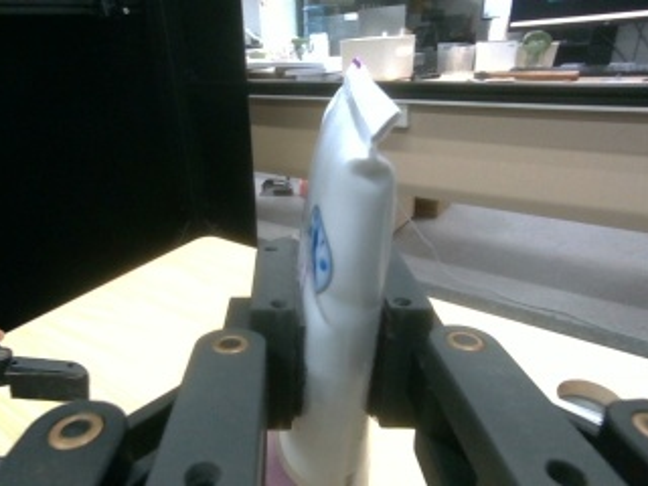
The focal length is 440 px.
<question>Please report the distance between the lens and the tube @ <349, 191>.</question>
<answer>~68mm</answer>
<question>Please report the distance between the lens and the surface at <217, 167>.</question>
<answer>~1493mm</answer>
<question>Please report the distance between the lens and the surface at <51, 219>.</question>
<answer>~1217mm</answer>
